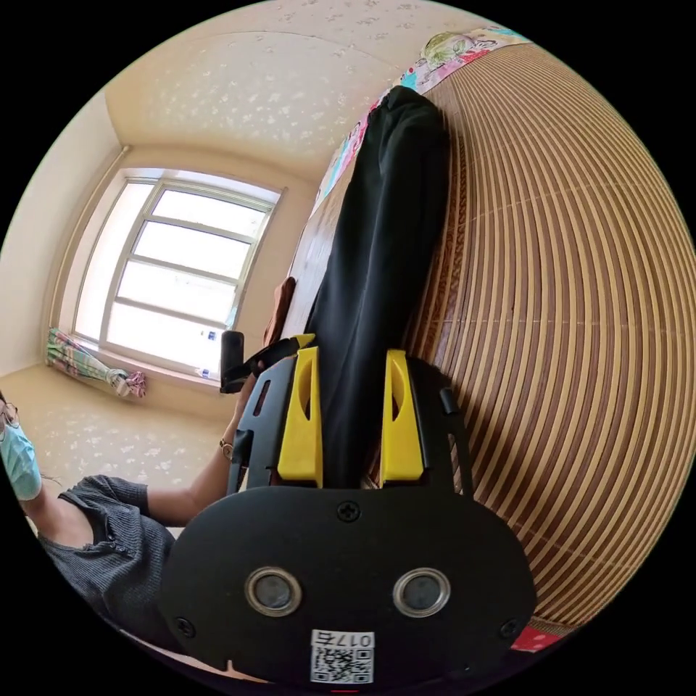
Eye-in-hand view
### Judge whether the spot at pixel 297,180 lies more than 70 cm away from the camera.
Yes.

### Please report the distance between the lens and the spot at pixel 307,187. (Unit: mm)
1476 mm.

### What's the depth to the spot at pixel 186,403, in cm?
134.7 cm.

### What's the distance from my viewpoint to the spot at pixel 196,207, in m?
1.292 m.

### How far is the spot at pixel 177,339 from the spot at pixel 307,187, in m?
1.790 m.

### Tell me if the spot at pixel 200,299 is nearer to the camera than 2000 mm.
Yes.

